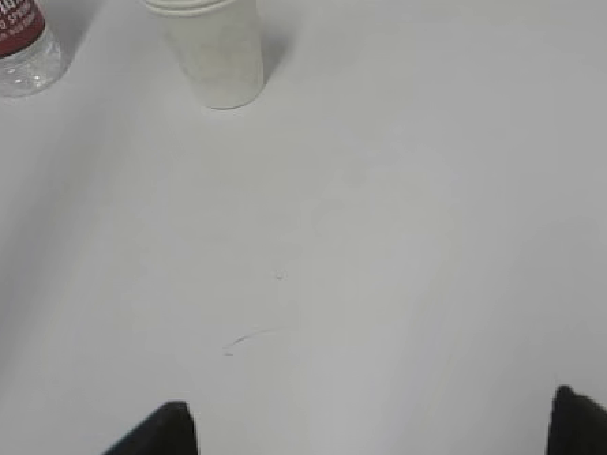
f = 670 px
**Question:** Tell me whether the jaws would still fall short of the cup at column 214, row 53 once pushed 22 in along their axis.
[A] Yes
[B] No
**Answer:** [B]

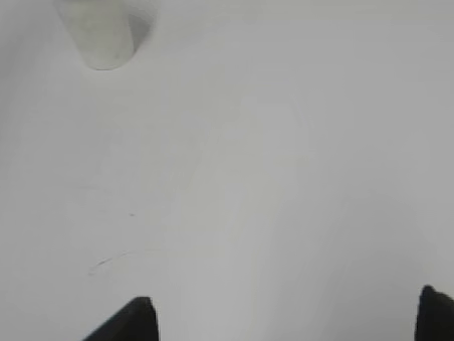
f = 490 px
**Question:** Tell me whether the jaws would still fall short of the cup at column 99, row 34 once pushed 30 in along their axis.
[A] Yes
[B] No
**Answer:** [B]

